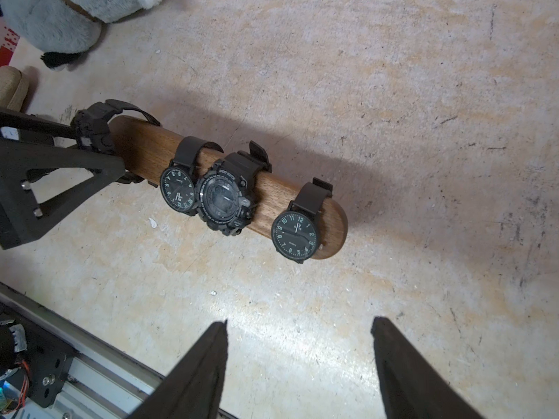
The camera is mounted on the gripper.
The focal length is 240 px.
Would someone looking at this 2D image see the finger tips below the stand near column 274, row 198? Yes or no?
Yes
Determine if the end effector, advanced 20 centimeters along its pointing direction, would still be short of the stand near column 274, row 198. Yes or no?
No
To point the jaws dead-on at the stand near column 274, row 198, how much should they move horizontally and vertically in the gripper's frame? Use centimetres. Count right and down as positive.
[-2.0, -0.5]
